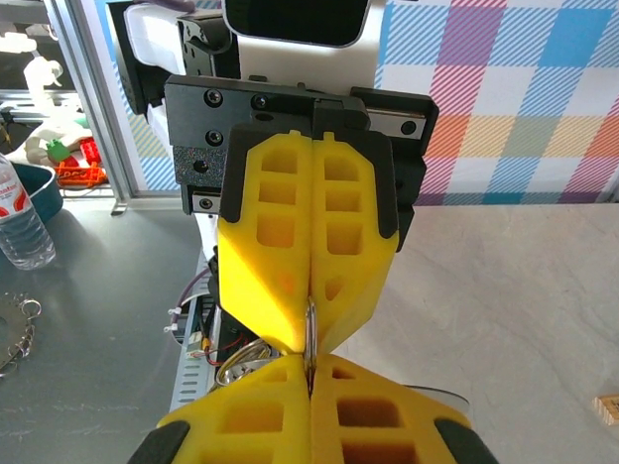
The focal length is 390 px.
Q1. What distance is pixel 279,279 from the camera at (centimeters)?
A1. 9.7 centimeters.

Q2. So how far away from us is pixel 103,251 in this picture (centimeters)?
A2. 64.1 centimeters.

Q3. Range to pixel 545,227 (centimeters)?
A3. 73.0 centimeters.

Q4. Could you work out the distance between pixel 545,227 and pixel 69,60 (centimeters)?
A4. 85.3 centimeters.

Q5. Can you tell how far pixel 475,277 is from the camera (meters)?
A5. 0.629 meters.

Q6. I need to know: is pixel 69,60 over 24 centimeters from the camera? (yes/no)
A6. Yes.

